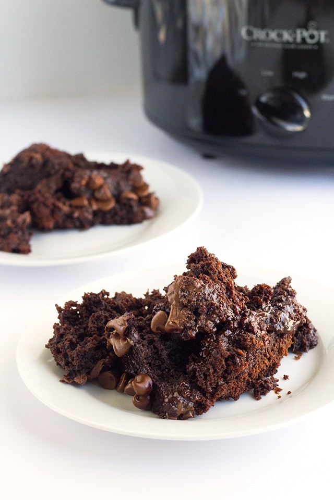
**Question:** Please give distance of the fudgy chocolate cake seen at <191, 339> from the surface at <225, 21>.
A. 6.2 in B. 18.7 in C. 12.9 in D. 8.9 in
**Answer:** C.

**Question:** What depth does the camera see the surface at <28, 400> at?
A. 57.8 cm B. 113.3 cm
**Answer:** A.

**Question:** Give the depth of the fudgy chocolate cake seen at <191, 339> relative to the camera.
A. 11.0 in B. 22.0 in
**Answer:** B.

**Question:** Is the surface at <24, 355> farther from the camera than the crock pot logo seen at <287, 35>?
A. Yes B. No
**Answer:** B.

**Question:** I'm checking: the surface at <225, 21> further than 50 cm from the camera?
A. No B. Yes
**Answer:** B.

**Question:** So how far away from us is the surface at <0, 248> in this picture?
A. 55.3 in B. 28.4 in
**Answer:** B.

